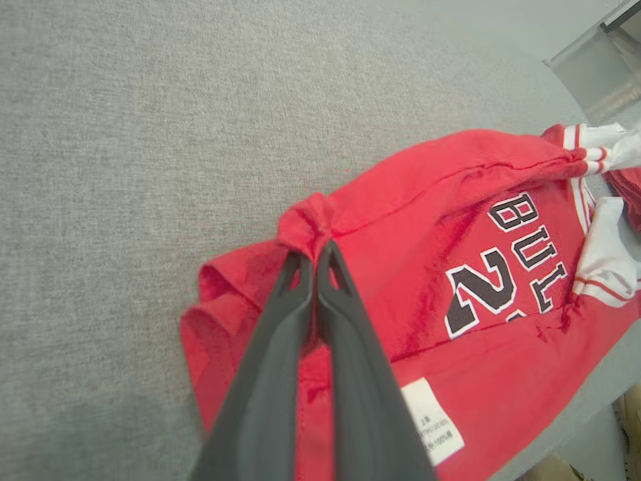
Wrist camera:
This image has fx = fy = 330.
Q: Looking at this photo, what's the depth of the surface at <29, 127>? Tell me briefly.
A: The depth of the surface at <29, 127> is 12.3 cm.
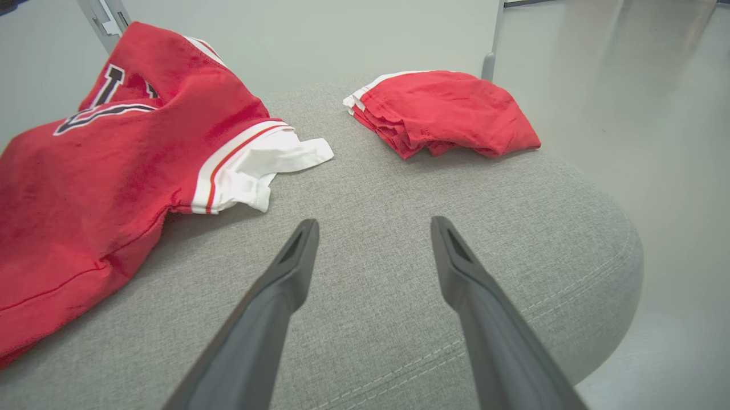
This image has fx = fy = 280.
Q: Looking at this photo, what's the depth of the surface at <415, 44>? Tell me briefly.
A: The depth of the surface at <415, 44> is 82.7 cm.
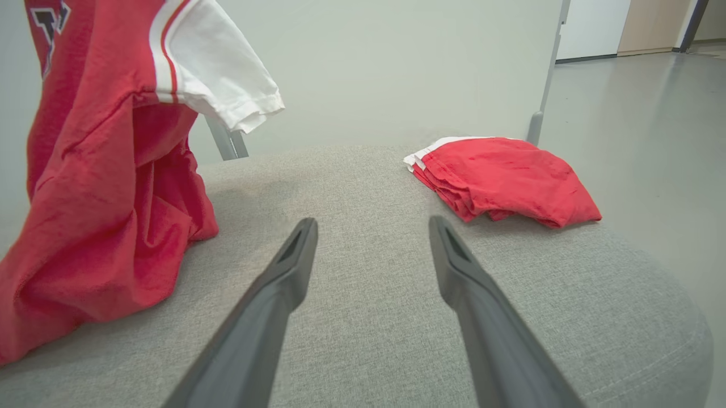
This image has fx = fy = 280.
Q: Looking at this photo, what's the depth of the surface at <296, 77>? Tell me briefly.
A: The depth of the surface at <296, 77> is 75.2 cm.
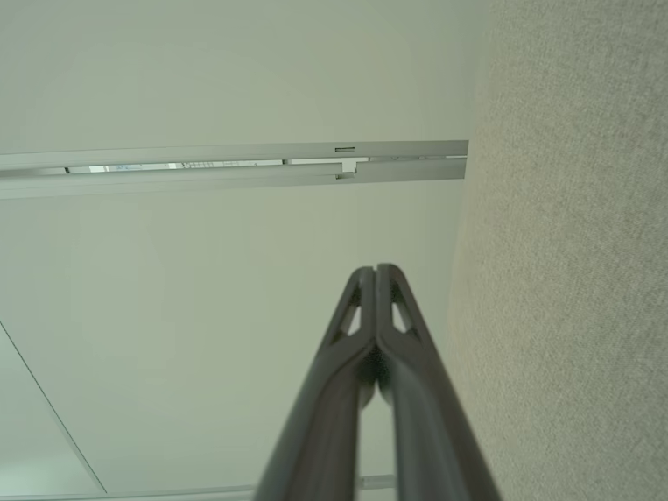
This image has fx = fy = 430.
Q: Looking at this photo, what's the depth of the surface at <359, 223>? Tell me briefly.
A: The depth of the surface at <359, 223> is 81.5 cm.
